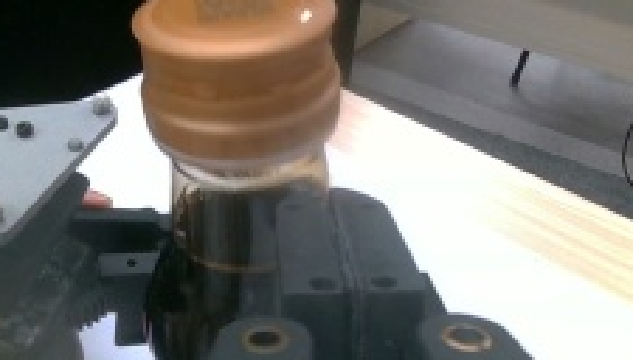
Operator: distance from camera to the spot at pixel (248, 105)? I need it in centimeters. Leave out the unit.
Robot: 9.9
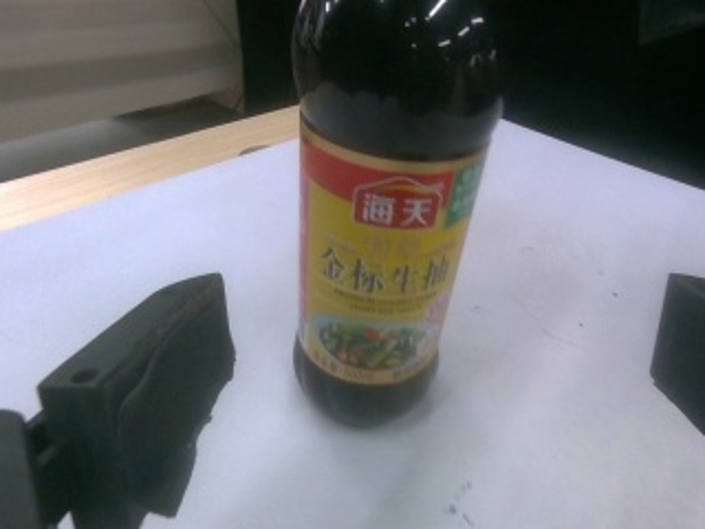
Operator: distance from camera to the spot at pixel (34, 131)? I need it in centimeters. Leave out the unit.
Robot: 130.9
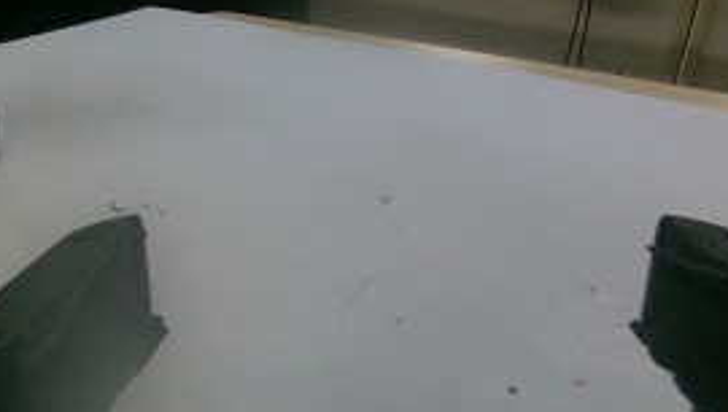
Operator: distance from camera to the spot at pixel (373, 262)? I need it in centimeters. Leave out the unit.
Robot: 24.4
